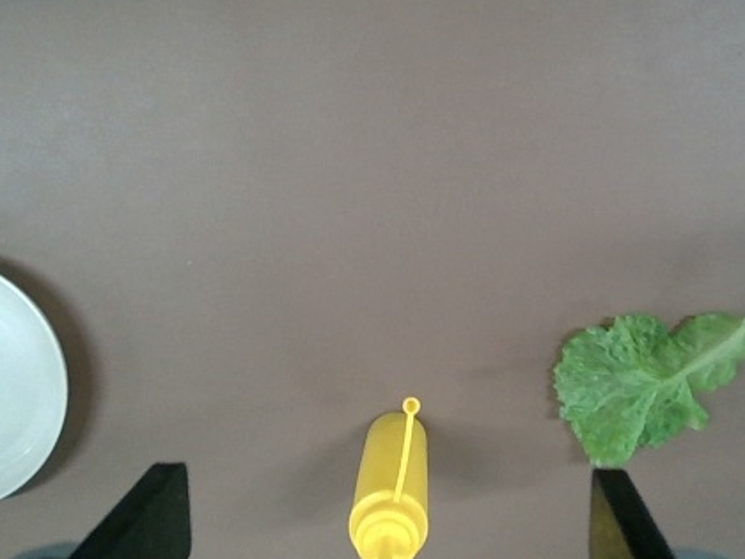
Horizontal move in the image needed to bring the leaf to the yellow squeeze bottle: left.
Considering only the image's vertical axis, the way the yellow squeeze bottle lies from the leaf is down.
